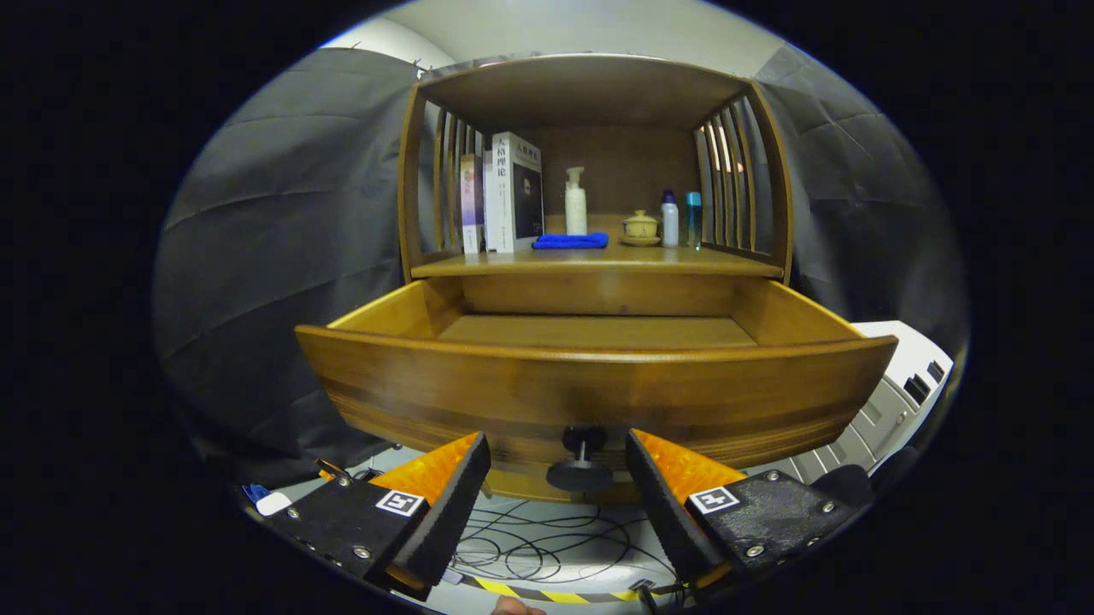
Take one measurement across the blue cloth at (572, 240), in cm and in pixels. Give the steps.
Real size: about 13.5 cm
Endpoints: (535, 241), (607, 240)
Size in the image = sqrt((607 - 535)^2 + (241 - 240)^2) = 72 px
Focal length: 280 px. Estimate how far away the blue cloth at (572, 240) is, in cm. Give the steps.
Depth = focal length * real size / size in the image = 280 * 13.5 / 72 = 52.5 cm
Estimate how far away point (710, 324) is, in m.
0.392
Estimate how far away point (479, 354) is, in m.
0.151
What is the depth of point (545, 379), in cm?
15.1
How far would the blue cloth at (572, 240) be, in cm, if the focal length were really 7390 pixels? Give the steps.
Depth = focal length * real size / size in the image = 7390 * 13.5 / 72 = 1385.6 cm
